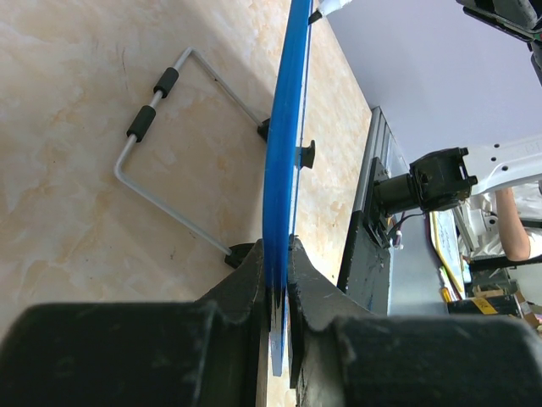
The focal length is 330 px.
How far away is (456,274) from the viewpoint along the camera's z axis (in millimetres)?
968

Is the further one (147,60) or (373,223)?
(373,223)

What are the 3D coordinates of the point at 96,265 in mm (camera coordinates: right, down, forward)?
(-96, 33, 176)

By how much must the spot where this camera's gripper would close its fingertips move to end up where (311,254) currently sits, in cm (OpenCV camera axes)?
(3.9, 3.7, 21.6)

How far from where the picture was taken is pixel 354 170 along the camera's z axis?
21.61 inches

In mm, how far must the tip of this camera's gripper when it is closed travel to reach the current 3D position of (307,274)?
50

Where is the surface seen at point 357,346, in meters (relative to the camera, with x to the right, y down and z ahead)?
(0.008, 0.014, 0.031)

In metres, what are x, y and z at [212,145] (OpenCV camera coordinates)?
(-0.052, -0.049, 0.278)

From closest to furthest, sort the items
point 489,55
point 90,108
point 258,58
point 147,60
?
point 90,108
point 147,60
point 258,58
point 489,55

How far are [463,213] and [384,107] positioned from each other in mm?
774

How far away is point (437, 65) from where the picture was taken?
27.61 inches

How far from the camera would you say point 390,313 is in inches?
19.78

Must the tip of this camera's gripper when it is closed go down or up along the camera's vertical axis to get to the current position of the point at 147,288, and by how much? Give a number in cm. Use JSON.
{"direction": "down", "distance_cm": 3.1}

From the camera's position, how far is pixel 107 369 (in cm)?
3.0

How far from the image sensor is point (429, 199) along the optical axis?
1.649ft

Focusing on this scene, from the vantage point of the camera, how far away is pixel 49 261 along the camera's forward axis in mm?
158

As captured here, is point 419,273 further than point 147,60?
Yes

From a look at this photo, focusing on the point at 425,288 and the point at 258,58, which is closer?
the point at 258,58

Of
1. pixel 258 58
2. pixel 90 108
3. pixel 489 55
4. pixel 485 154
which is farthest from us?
pixel 489 55

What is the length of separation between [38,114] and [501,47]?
787mm

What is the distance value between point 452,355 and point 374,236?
0.500 meters

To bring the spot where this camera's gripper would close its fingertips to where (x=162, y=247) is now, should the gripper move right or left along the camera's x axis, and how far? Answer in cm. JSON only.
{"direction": "left", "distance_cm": 7.3}

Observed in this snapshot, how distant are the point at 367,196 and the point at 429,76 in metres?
0.375

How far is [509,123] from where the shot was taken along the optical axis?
73.0 centimetres

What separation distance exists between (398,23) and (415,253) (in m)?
0.482

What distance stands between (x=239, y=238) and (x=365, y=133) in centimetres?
46.8

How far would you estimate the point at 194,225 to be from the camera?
23.7cm
